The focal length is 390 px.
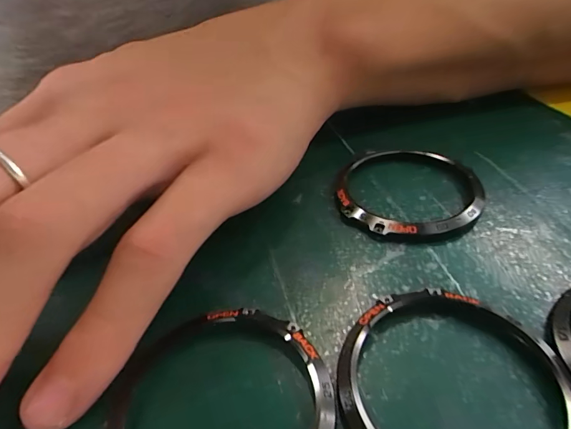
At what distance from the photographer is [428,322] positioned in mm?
96

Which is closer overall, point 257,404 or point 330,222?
point 257,404

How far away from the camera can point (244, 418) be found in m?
0.082

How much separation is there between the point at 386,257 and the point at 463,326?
0.026 metres

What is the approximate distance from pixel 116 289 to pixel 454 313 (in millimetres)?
80

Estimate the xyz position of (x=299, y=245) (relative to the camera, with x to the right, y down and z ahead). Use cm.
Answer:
(0.4, 0.9, 11.9)

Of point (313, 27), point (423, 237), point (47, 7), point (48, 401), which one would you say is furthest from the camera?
point (47, 7)

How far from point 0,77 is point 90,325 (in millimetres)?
158

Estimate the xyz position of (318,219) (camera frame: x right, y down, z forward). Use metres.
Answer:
(0.011, 0.002, 0.127)

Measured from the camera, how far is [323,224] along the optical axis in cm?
12.5

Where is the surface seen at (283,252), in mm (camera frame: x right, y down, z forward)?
(0, 11, 117)

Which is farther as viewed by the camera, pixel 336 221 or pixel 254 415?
pixel 336 221

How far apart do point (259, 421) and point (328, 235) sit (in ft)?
0.190

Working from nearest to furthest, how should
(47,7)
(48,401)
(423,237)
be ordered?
(48,401) < (423,237) < (47,7)

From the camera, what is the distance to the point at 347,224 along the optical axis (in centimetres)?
12.2

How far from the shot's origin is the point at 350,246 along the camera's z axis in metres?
0.116

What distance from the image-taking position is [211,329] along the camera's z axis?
9.6 centimetres

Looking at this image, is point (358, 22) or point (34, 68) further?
point (34, 68)

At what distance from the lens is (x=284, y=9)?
143 millimetres

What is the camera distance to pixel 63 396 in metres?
0.081

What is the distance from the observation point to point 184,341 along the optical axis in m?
0.094

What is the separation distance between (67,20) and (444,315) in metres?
0.187
